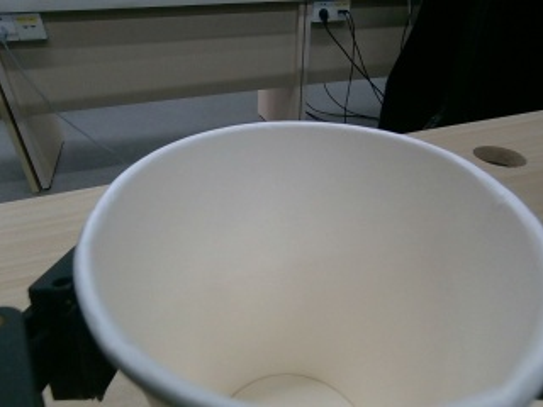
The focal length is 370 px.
1. the depth at the cup at column 319, row 272? Give it in inches. A rough figure will do. Leave out the unit. If it isn't there, say "can't see it".
5
